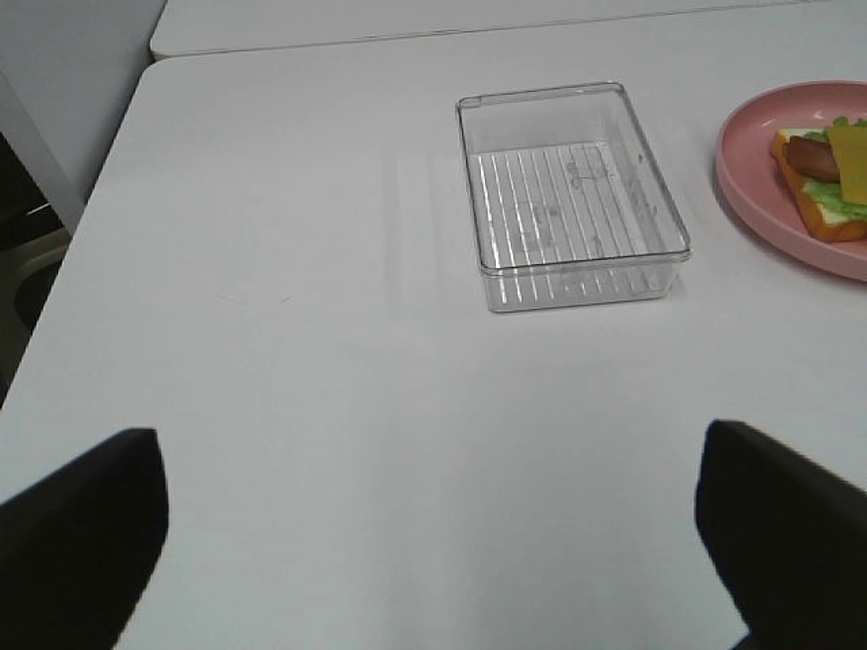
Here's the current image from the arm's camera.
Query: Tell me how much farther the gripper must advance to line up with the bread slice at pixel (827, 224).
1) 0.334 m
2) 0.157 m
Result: 1)
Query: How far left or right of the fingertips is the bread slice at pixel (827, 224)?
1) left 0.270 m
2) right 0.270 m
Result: 2)
